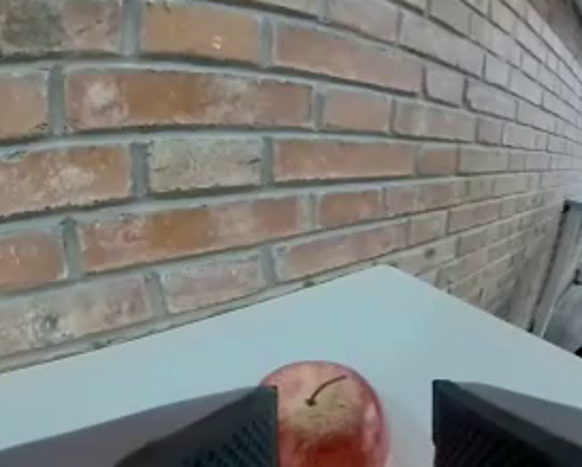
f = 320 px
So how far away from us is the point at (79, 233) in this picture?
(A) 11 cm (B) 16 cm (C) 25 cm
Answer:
(C)
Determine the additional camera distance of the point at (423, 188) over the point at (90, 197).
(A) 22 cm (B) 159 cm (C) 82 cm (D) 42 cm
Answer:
(A)
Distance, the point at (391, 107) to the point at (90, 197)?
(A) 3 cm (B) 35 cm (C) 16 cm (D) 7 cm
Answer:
(B)
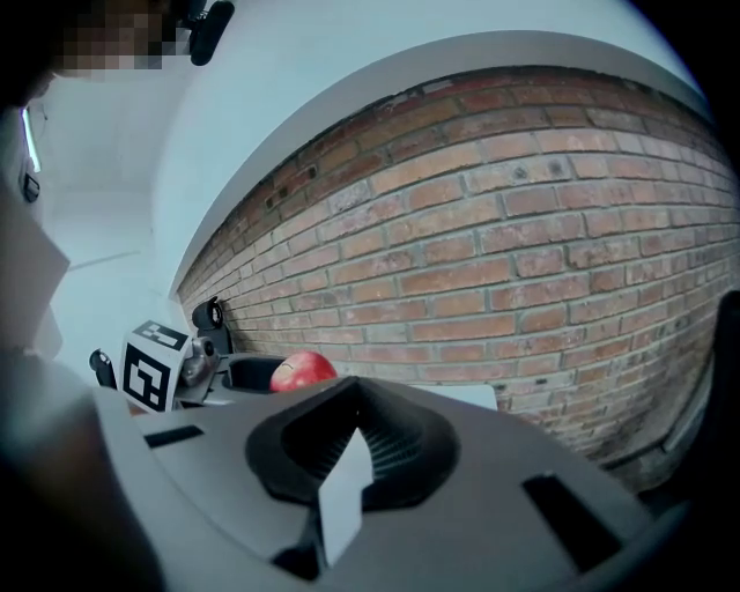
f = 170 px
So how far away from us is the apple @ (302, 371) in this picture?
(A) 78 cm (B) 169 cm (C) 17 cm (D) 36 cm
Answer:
(C)
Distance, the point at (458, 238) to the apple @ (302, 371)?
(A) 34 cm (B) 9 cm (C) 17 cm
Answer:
(A)
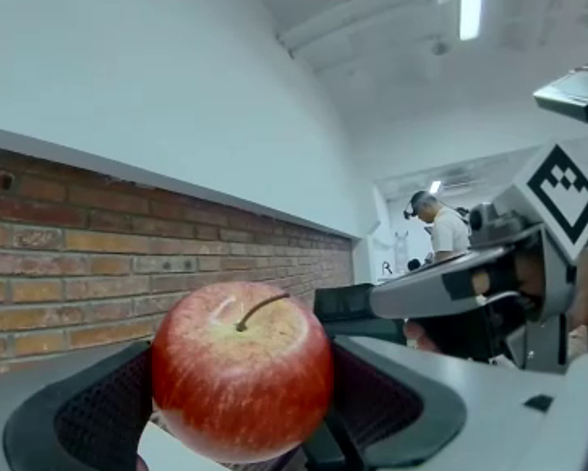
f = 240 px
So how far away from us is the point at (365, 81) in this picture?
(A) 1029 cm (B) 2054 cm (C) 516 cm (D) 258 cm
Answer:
(D)
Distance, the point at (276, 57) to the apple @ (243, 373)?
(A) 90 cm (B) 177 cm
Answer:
(B)
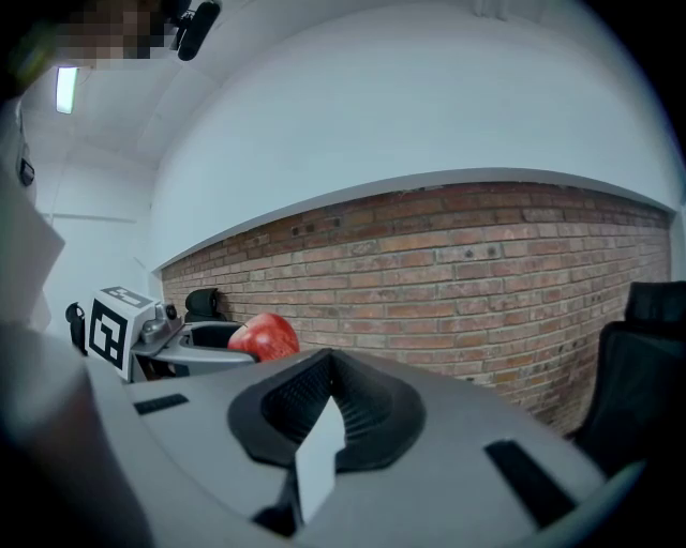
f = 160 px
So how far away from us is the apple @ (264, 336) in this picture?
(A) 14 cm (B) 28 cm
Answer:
(A)
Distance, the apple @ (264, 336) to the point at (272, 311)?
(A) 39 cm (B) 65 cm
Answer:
(B)
